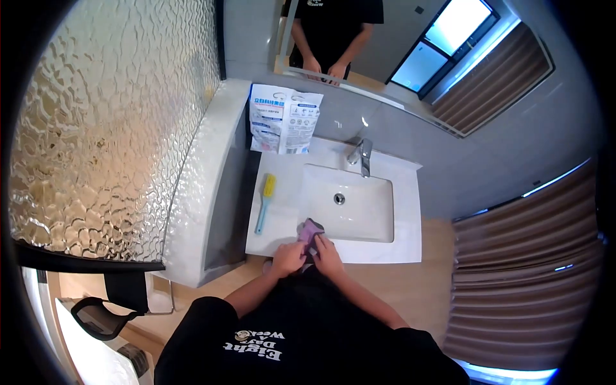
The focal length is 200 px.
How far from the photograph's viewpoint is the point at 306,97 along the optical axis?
595 mm

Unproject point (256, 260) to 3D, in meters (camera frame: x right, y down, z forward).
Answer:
(-0.408, 0.505, 1.394)

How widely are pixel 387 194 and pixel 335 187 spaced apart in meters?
0.260

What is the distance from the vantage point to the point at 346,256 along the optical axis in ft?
2.671

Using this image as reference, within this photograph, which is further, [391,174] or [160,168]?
[391,174]

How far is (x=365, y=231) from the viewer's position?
0.865 metres

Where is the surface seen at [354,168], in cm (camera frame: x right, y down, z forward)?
(19.6, -11.3, 87.0)

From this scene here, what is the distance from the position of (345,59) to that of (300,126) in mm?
599

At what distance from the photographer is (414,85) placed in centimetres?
239.3

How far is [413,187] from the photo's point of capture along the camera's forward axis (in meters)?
0.918

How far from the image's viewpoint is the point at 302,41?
0.832 meters

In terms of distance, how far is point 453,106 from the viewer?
6.208 feet

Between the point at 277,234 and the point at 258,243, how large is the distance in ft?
0.260

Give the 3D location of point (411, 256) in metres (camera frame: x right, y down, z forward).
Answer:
(0.466, 0.292, 0.792)

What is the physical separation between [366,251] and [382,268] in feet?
2.994

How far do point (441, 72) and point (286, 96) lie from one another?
2643 millimetres

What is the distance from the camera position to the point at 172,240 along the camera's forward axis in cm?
34.8

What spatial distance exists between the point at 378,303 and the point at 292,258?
0.995 ft

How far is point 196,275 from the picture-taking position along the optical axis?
34.1 cm
